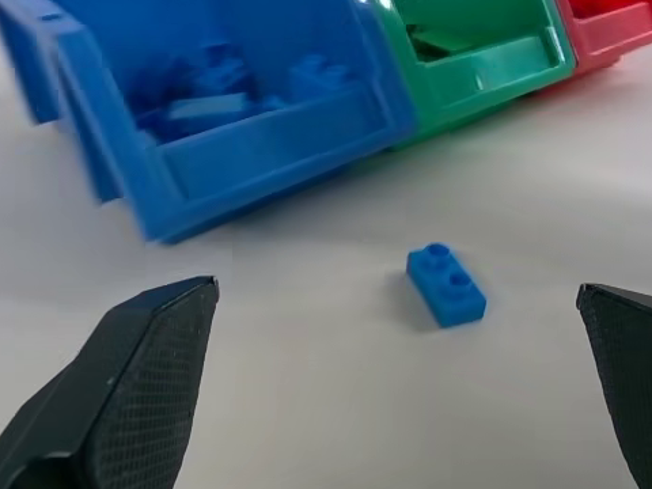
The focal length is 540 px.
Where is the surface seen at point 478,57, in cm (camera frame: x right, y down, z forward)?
(7.4, -9.1, 25.9)

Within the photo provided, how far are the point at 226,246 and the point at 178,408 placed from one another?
138mm

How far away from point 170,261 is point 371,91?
108mm

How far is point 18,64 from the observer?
0.915 ft

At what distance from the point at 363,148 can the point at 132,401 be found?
16.8 centimetres

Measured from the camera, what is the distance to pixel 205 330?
9.7 cm

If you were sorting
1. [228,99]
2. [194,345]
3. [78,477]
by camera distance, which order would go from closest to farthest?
[78,477] → [194,345] → [228,99]

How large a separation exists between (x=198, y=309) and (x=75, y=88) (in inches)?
5.34

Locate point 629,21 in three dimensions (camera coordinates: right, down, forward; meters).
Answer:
(0.192, -0.142, 0.330)

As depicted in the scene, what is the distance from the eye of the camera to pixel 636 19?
33.5 cm

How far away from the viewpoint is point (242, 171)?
0.20m

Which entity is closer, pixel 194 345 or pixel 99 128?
pixel 194 345

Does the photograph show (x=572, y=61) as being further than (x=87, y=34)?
Yes

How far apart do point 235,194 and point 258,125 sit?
0.03 m

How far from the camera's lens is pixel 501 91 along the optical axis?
0.26 metres

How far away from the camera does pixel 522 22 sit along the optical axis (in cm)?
30.2

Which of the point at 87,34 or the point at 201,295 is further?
the point at 87,34

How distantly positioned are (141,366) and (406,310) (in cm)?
12.7

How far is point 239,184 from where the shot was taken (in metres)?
0.20

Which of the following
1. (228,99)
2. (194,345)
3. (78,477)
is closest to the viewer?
(78,477)

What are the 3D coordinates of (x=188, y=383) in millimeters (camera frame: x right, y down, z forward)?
(-22, 22, 86)

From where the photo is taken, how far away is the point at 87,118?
0.627 ft

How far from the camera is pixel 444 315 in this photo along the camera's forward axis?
17.6 centimetres
